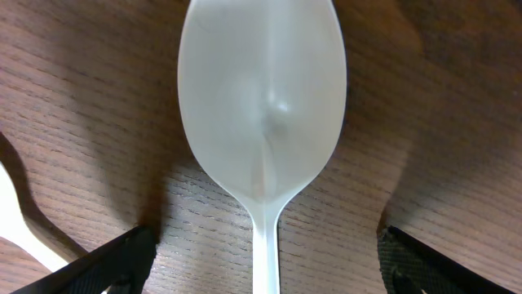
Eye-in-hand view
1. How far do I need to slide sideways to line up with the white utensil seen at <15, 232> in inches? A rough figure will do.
Left by 3 inches
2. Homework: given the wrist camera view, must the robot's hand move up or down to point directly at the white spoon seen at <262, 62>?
Up
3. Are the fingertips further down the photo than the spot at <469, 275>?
No
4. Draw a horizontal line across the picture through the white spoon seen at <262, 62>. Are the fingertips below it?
Yes
